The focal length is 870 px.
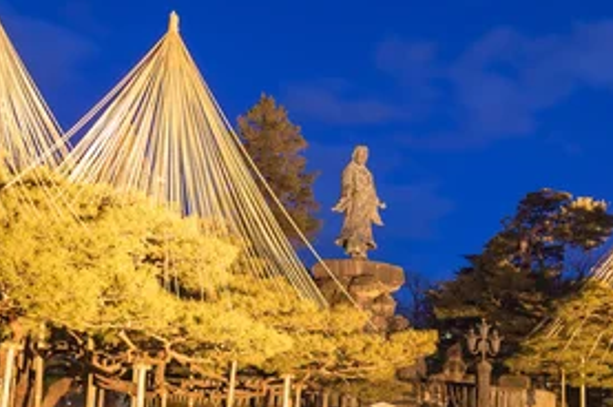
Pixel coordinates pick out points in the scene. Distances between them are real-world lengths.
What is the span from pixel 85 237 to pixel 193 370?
11.5 m

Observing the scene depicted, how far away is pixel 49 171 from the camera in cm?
2052

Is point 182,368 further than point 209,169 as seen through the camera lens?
Yes

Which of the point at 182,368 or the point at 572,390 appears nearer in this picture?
the point at 182,368

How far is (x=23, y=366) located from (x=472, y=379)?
767 inches

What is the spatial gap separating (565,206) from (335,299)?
18.0 m

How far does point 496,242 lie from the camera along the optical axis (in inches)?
1990

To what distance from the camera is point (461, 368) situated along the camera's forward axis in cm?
3750

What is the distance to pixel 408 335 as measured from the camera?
90.1ft

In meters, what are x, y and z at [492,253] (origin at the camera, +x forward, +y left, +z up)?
(50.13, -10.54, -2.86)

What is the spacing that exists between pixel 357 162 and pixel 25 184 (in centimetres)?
2881

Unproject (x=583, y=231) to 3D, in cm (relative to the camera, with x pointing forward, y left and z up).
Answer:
(5075, -1579, -162)

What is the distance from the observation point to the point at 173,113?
18.5m

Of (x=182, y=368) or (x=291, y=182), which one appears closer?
(x=182, y=368)

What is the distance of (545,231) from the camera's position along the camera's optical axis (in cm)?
5124

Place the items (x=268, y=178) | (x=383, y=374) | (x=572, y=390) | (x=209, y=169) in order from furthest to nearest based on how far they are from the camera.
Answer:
(x=268, y=178) > (x=572, y=390) > (x=383, y=374) > (x=209, y=169)

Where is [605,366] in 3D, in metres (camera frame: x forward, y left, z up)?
(33.10, -11.16, -6.12)

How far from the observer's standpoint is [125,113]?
18.4 meters

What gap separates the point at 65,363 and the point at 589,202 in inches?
1282

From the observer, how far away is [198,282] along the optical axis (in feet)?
77.5

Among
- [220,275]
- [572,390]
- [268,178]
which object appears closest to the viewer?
[220,275]

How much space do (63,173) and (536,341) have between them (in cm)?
2189

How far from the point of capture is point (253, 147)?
60.1m
